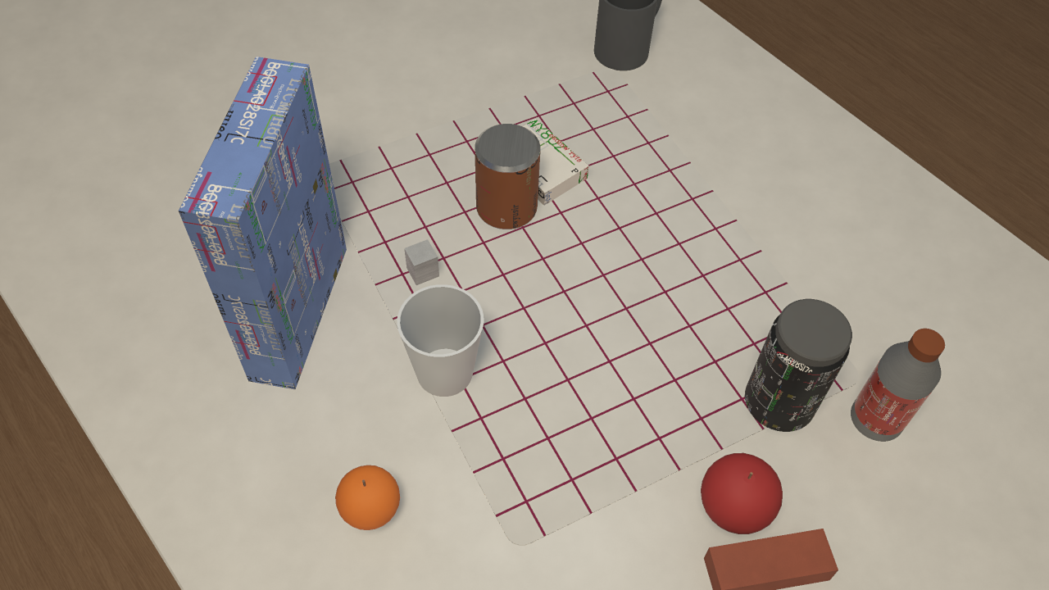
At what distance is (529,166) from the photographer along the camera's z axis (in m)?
1.102

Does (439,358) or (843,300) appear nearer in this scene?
(439,358)

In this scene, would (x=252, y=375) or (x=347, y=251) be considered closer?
(x=252, y=375)

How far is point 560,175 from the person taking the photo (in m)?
1.203

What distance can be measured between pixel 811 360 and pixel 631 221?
1.118 feet

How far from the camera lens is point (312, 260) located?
104.1 centimetres

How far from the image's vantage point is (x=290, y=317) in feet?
3.279

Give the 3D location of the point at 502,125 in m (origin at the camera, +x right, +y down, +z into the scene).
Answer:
(-0.025, -0.193, 1.131)

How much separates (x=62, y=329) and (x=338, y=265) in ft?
1.008

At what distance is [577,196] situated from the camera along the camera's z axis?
47.94 inches

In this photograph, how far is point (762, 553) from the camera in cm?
93.7

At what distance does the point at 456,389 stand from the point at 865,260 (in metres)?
0.511

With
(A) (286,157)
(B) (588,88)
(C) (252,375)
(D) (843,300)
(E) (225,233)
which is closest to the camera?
(E) (225,233)

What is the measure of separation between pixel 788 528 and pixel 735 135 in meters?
0.531

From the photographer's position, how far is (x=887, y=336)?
1.114 meters

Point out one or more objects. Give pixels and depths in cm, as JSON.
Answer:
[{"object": "cup", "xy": [442, 332], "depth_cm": 106.3}, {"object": "block", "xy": [772, 562], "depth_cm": 93.2}]

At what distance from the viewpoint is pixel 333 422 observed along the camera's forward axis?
103.6 cm

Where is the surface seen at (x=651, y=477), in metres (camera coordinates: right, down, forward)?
(0.129, 0.185, 1.008)
